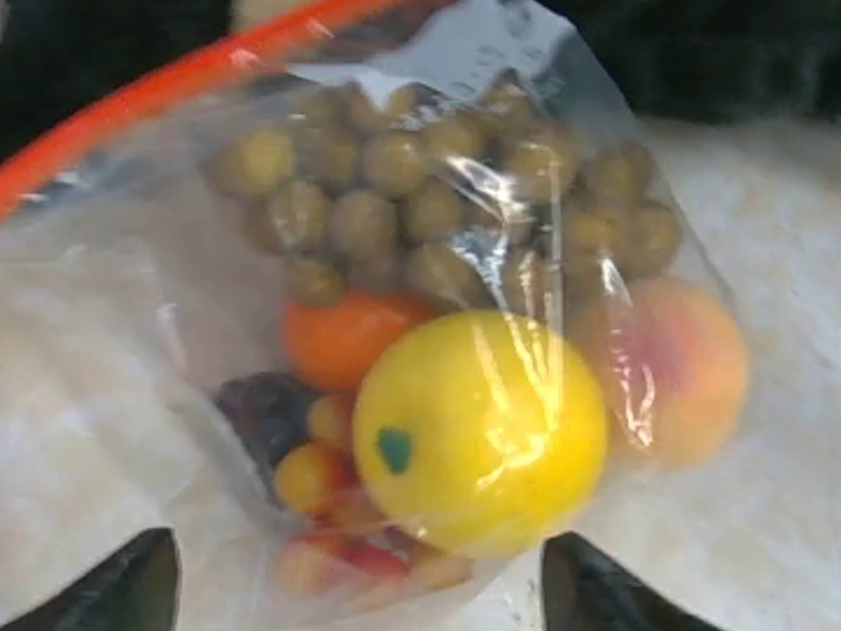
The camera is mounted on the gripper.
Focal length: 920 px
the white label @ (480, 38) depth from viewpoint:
313 mm
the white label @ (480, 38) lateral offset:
right by 40 mm
